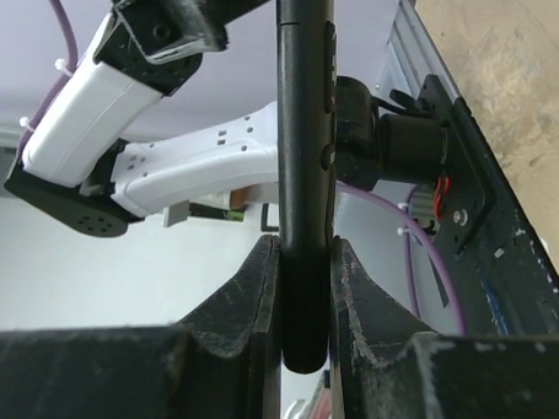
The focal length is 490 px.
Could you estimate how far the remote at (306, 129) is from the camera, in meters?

0.113 m or so.

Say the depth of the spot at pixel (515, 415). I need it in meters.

0.031 m or so.

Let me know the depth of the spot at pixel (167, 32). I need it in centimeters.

Looks like 18.2 cm.

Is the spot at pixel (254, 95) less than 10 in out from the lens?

No.

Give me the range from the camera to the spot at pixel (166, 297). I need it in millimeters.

About 2576 mm from the camera.

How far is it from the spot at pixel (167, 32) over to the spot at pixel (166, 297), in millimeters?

Roughly 2509 mm.

